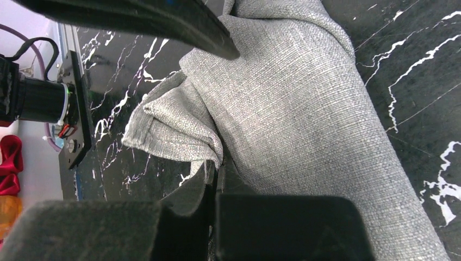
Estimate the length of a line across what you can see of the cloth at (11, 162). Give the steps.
Physical size ≈ 14.5 cm
Endpoints: (11, 135), (11, 195)
Size in the image = 195 − 135 = 60 px
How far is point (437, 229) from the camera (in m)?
0.091
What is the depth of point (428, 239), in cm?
8.7
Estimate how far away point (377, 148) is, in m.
0.096
